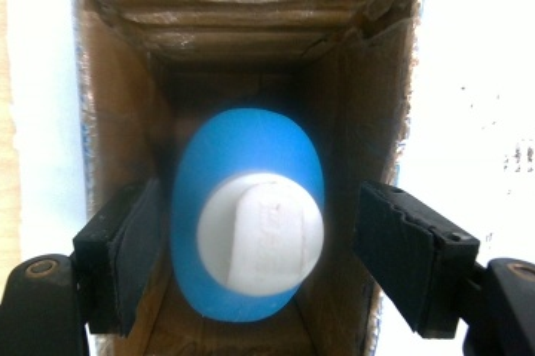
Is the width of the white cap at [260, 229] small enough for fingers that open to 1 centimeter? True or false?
False.
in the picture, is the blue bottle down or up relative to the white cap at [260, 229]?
Up.
